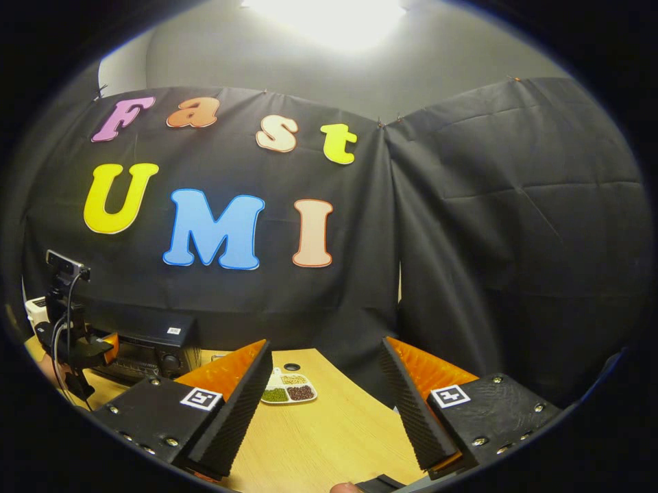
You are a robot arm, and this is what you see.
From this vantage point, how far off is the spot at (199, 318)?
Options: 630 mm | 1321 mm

630 mm

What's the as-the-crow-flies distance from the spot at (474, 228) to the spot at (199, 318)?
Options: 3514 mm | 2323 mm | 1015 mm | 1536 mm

1015 mm

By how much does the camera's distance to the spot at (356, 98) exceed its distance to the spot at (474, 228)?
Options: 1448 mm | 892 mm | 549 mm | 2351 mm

549 mm

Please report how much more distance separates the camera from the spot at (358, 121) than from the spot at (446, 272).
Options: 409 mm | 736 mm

409 mm

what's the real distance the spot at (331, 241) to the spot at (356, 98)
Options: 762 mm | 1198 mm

1198 mm

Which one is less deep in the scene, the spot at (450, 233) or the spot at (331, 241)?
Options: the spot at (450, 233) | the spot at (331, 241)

the spot at (450, 233)

